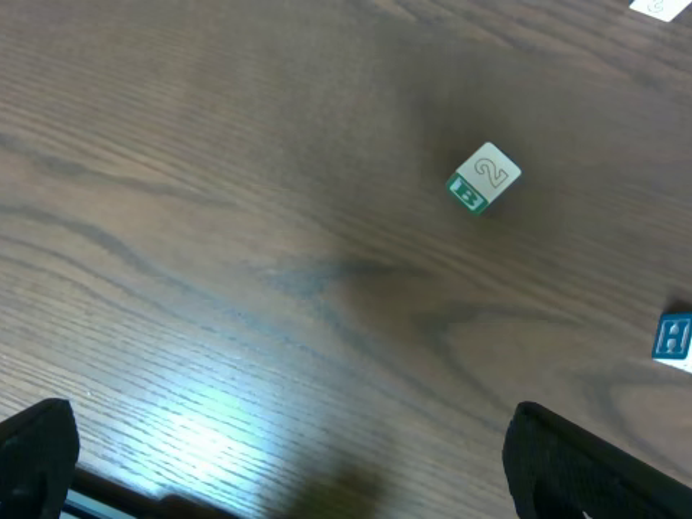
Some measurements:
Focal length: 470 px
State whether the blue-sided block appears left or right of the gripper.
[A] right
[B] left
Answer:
A
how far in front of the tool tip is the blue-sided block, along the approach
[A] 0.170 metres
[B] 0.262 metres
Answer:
A
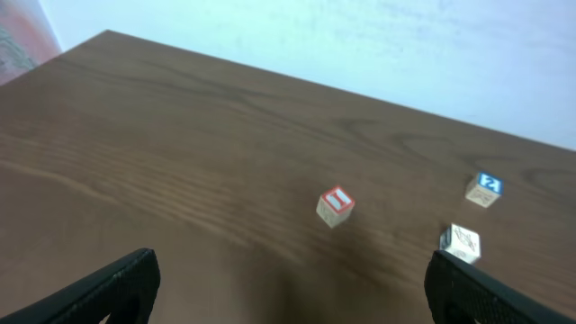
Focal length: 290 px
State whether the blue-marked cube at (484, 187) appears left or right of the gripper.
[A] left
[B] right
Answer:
B
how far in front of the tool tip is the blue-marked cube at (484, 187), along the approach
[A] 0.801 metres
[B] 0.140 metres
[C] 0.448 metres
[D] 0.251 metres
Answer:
D
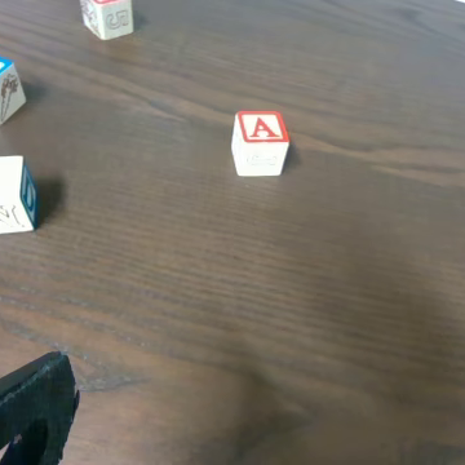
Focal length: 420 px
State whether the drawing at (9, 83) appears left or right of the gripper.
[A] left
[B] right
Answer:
A
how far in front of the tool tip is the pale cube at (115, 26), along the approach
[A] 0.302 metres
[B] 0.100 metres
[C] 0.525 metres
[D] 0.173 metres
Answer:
A
